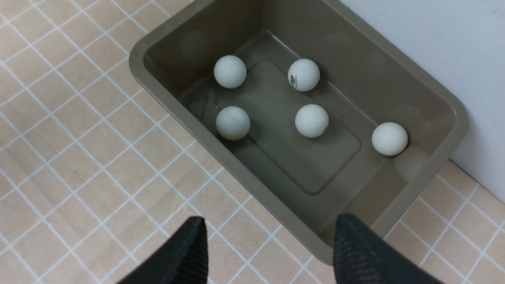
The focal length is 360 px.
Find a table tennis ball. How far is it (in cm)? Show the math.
Location: (304, 74)
Opposite edges: (303, 58), (303, 91)
Apparent size = 91 - 58 = 33 px
Real size ≈ 4.0 cm
Depth = focal length * real size / apparent size = 360 * 4.0 / 33 = 43.6 cm
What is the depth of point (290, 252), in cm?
39.7
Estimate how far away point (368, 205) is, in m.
0.397
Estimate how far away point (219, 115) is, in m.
0.418
